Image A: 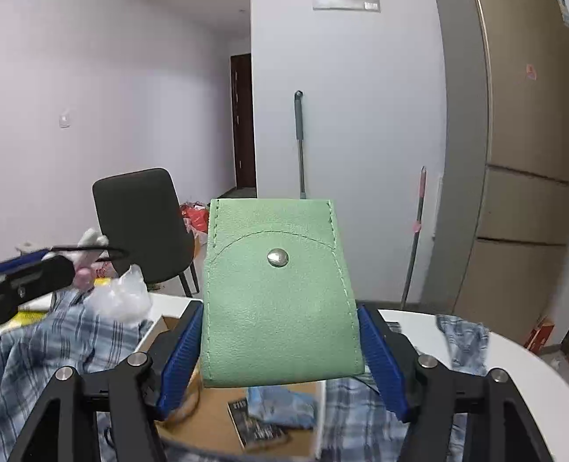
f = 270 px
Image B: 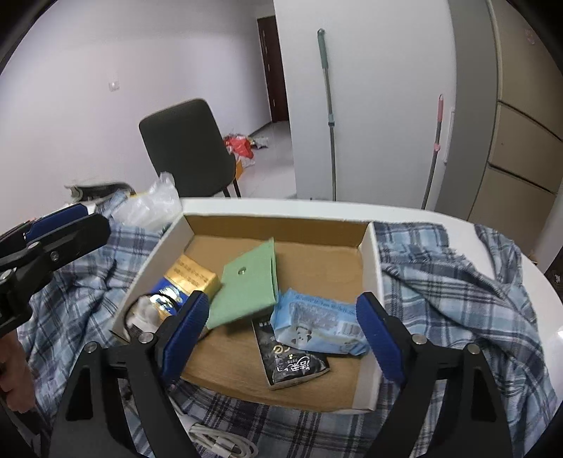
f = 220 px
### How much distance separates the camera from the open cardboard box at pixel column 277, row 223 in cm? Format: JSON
{"estimate_cm": 25.0}

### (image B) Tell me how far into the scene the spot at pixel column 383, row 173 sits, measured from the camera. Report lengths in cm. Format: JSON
{"estimate_cm": 113.9}

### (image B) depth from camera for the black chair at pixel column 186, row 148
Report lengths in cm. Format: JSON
{"estimate_cm": 86.7}

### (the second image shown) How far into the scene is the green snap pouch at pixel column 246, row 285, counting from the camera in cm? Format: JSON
{"estimate_cm": 18.8}

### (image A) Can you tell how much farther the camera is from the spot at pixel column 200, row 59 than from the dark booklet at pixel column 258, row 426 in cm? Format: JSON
{"estimate_cm": 251.3}

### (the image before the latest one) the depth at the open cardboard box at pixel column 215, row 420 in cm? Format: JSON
{"estimate_cm": 24.9}

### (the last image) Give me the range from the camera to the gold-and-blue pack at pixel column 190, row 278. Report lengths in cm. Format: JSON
{"estimate_cm": 19.4}

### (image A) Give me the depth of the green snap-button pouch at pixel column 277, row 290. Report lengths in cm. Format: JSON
{"estimate_cm": 11.7}

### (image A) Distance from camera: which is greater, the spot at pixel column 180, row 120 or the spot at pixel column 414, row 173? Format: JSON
{"estimate": "spot at pixel column 180, row 120"}

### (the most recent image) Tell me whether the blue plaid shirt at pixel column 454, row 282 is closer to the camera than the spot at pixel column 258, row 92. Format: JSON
{"estimate": true}

